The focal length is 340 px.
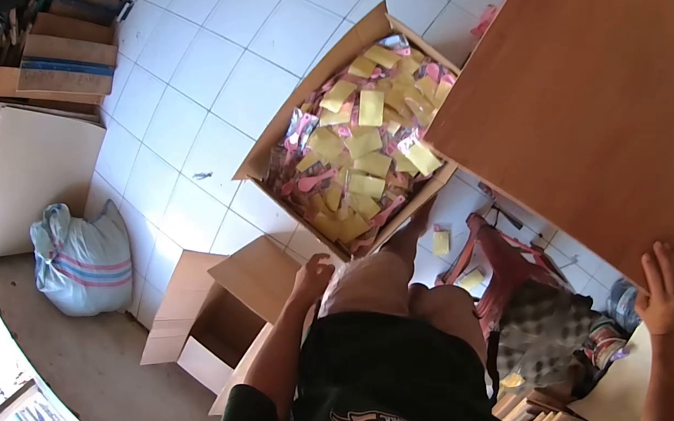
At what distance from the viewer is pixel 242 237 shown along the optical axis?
1489 mm

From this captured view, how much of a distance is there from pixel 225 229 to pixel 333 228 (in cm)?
75.1

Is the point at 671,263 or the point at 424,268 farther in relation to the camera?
the point at 424,268

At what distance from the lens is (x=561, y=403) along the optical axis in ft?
3.375

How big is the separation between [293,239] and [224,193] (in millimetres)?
389

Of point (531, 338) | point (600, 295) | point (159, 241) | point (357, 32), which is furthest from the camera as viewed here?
point (159, 241)

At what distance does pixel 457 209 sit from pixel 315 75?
2.469ft

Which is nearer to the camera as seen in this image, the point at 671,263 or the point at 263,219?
the point at 671,263

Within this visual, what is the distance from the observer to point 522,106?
1.136 ft

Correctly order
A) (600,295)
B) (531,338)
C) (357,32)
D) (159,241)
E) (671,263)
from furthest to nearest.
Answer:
1. (159,241)
2. (600,295)
3. (357,32)
4. (531,338)
5. (671,263)

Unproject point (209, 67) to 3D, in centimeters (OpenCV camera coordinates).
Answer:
(-65.8, -69.8, 148.5)

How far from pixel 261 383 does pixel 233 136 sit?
1251 millimetres

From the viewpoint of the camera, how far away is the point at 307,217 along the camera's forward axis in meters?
0.981

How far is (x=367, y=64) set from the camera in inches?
35.17

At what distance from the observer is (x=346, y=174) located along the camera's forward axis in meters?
0.955

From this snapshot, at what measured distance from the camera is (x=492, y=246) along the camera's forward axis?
0.932m

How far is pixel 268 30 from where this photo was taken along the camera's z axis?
54.10 inches

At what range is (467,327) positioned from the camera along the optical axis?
61.2cm

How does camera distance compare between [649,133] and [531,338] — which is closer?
[649,133]

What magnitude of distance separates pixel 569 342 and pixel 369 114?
801mm

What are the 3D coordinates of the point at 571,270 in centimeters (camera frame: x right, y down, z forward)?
(106.9, 27.5, 126.9)

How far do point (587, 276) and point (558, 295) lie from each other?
871 mm

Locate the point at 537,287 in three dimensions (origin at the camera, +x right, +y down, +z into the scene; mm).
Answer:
(465, 181, 676)
